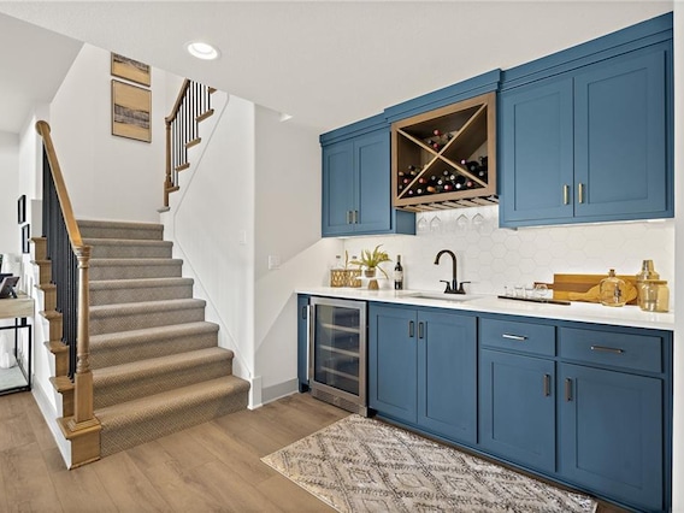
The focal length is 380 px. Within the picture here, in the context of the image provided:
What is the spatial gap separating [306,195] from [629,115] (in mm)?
2476

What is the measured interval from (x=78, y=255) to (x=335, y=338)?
1978mm

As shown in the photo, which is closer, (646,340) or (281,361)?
(646,340)

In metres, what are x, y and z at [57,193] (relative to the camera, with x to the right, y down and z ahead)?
(-2.09, -0.46, 2.76)

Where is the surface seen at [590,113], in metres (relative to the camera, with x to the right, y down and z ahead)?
(1.43, -0.82, 2.22)

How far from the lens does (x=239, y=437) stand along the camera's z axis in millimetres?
2676

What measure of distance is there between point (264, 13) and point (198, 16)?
338mm

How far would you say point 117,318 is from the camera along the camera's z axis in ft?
10.6

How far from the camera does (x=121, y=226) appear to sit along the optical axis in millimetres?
4308

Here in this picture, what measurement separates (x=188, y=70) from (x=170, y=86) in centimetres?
345

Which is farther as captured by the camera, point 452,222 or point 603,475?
point 452,222

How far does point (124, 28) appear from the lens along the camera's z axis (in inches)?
78.4

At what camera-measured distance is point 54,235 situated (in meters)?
2.88

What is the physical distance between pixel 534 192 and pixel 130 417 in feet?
9.86

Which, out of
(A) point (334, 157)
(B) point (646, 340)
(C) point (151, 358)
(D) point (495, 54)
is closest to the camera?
(B) point (646, 340)

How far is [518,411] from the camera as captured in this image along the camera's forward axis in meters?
2.24

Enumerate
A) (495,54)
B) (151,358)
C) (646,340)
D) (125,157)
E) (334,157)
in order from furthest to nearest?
1. (125,157)
2. (334,157)
3. (151,358)
4. (495,54)
5. (646,340)

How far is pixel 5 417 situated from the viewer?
2.89 metres

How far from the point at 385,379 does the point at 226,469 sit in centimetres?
125

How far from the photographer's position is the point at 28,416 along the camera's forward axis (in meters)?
2.92

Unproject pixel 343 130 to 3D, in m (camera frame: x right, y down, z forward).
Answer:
(0.02, -1.18, 3.58)

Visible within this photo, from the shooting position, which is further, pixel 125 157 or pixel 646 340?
pixel 125 157

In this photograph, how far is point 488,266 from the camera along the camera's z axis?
2.98 m
